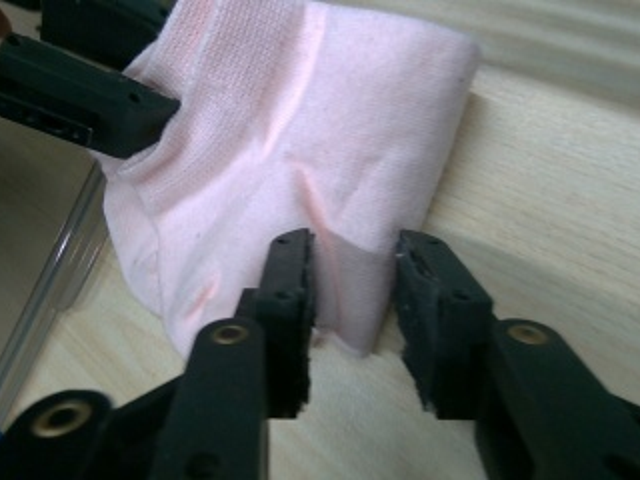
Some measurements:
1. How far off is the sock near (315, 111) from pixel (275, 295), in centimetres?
It comes to 4.6 cm.
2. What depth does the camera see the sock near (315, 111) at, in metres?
Close to 0.097 m.
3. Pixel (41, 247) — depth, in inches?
That's 6.8 in.
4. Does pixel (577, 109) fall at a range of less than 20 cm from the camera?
yes
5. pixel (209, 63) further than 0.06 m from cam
yes
